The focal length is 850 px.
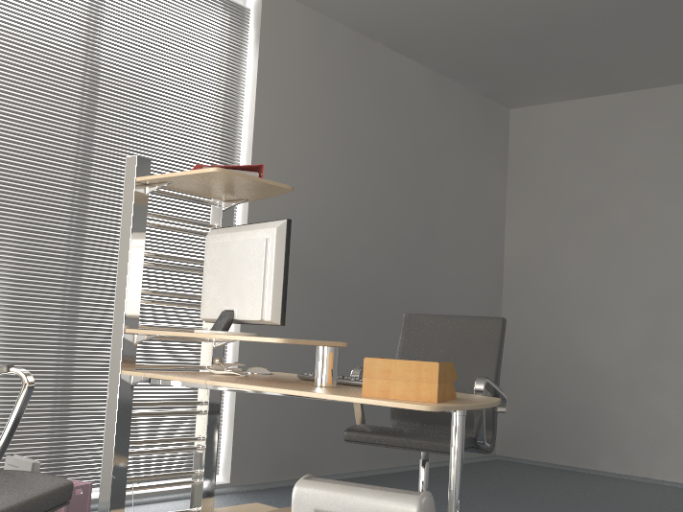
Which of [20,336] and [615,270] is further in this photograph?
[615,270]

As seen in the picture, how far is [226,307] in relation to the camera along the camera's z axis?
3134mm

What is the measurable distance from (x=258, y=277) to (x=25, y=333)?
1.51m

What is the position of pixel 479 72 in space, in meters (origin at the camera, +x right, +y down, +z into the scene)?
(1.04, -1.39, 6.55)

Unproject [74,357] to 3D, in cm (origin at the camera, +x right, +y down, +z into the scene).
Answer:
(-131, 50, 409)

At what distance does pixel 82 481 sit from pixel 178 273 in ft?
4.26

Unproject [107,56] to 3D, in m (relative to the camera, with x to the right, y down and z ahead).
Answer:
(-1.19, -1.02, 4.29)

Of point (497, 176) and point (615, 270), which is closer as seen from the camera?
point (615, 270)

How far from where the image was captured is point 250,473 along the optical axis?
493 cm

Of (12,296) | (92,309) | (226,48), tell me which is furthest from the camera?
(226,48)

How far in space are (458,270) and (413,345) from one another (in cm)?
287

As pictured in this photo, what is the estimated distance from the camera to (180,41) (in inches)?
184

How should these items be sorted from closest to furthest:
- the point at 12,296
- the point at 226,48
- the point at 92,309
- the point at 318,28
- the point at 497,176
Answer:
the point at 12,296 → the point at 92,309 → the point at 226,48 → the point at 318,28 → the point at 497,176

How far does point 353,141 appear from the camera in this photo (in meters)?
5.76

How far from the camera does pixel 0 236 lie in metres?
3.80

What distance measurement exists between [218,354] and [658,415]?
410cm

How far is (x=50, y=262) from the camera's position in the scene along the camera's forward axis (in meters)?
4.00

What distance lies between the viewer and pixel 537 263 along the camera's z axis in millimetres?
7167

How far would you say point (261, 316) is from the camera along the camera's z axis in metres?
2.96

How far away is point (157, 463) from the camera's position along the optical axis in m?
4.48

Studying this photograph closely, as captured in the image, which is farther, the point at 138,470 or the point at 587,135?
the point at 587,135

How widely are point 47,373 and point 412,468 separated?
3.08 meters

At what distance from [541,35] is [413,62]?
0.99 metres
